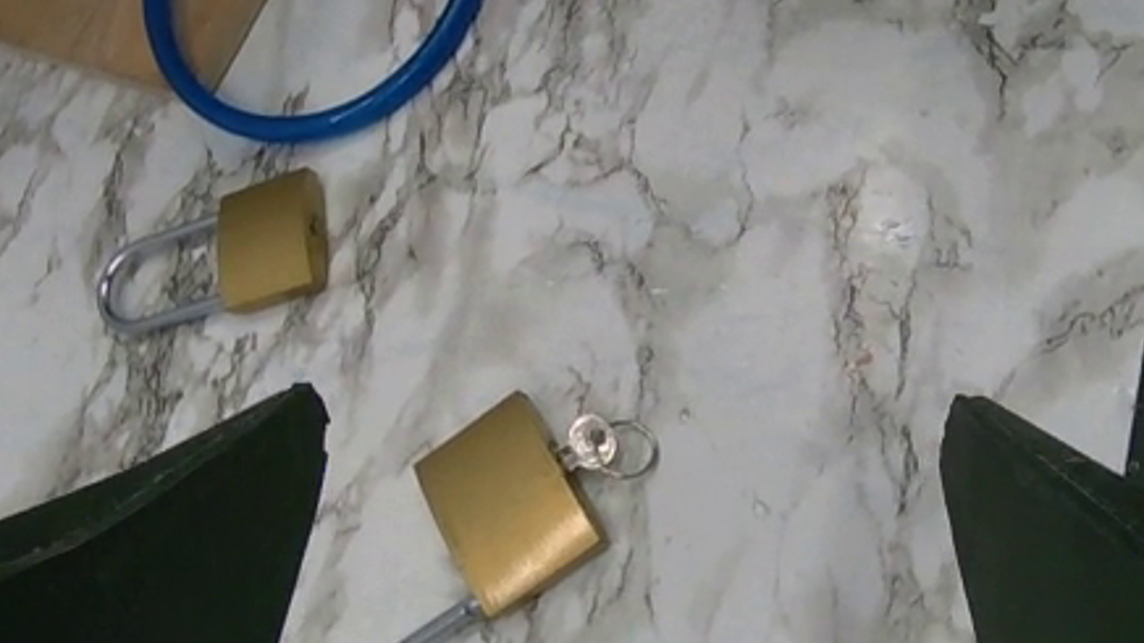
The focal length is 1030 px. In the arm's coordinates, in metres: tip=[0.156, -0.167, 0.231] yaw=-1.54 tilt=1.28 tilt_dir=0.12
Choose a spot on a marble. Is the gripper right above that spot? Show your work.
Marble: at (788, 158)
Going straight down, the gripper lands at: (853, 593)
Error right in the image ≈ -0.012 m
Error up in the image ≈ 0.164 m
Image right, in the arm's axes = (cos(yaw), sin(yaw)) = (cos(-1.54), sin(-1.54)) = (0.031, -1.000)
Image up, in the arm's axes = (-sin(yaw), cos(yaw)) = (1.000, 0.031)
Move = error right × image right + error up × image up = -0.012 × (0.031, -1.000) + 0.164 × (1.000, 0.031) = (0.164, 0.017) m
Target = tip + move = (0.156, -0.167) + (0.164, 0.017) = (0.320, -0.150) m
Length of the move = √(0.164² + 0.017²) = 0.165 m
Lined up (within 0.02 m)? 0.165 ≥ 0.02, so no
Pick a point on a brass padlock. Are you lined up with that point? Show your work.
Brass padlock: at (268, 224)
Going straight down, the gripper lands at: (853, 593)
Error right in the image ≈ -0.236 m
Error up in the image ≈ 0.160 m
Image right, in the arm's axes = (cos(yaw), sin(yaw)) = (cos(-1.54), sin(-1.54)) = (0.031, -1.000)
Image up, in the arm's axes = (-sin(yaw), cos(yaw)) = (1.000, 0.031)
Move = error right × image right + error up × image up = -0.236 × (0.031, -1.000) + 0.160 × (1.000, 0.031) = (0.153, 0.241) m
Target = tip + move = (0.156, -0.167) + (0.153, 0.241) = (0.309, 0.074) m
Length of the move = √(0.153² + 0.241²) = 0.285 m
Lined up (within 0.02 m)? 0.285 ≥ 0.02, so no
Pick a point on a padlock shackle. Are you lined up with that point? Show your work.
Padlock shackle: at (129, 324)
Going straight down, the gripper lands at: (853, 593)
Error right in the image ≈ -0.310 m
Error up in the image ≈ 0.127 m
Image right, in the arm's axes = (cos(yaw), sin(yaw)) = (cos(-1.54), sin(-1.54)) = (0.031, -1.000)
Image up, in the arm's axes = (-sin(yaw), cos(yaw)) = (1.000, 0.031)
Move = error right × image right + error up × image up = -0.310 × (0.031, -1.000) + 0.127 × (1.000, 0.031) = (0.117, 0.314) m
Target = tip + move = (0.156, -0.167) + (0.117, 0.314) = (0.273, 0.147) m
Length of the move = √(0.117² + 0.314²) = 0.335 m
Lined up (within 0.02 m)? 0.335 ≥ 0.02, so no
